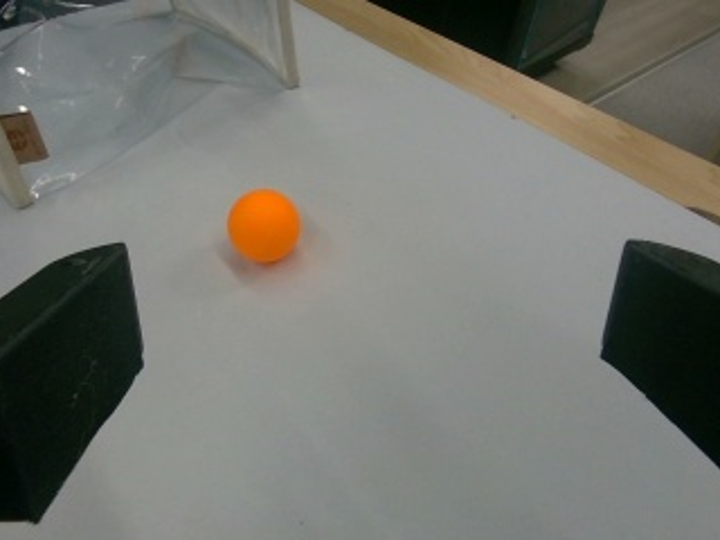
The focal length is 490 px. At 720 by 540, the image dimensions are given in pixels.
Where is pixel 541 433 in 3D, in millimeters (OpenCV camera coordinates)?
(80, 73, 221)

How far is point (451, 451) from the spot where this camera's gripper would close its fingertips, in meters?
0.13

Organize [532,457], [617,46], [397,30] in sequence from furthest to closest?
[617,46], [397,30], [532,457]

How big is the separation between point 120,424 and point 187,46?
14.48 inches

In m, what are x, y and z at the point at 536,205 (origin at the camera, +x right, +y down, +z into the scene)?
(0.114, -0.042, 0.323)

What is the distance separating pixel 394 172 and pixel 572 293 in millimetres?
139

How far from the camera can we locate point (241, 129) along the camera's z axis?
1.195ft

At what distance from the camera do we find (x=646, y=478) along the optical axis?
8.30 inches

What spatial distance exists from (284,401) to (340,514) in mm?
55

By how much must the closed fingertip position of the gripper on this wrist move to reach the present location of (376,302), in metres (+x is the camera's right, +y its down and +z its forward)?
(0.005, 0.011, 0.152)

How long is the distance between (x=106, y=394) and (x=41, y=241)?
0.26 meters

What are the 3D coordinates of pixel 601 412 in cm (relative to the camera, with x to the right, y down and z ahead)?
(11.1, 6.6, 22.9)

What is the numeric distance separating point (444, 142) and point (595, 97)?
5.723ft

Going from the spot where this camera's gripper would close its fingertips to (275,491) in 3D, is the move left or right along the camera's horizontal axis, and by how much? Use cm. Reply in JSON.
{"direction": "left", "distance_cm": 3.8}

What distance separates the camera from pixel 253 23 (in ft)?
1.52

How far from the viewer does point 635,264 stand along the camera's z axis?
85 millimetres

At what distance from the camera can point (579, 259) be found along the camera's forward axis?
0.29 metres

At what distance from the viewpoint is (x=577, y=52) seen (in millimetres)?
2063

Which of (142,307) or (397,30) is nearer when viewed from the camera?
(142,307)

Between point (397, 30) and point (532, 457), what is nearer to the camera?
point (532, 457)

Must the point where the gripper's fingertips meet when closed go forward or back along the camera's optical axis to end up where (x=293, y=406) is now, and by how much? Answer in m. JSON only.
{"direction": "forward", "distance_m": 0.111}

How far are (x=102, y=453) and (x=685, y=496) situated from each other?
9.65 inches

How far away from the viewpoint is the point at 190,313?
254 millimetres

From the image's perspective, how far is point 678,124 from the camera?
1.72m

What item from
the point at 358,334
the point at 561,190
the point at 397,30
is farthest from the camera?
the point at 397,30

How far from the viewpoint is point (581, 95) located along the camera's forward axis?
6.017 ft

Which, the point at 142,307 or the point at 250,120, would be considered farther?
the point at 250,120
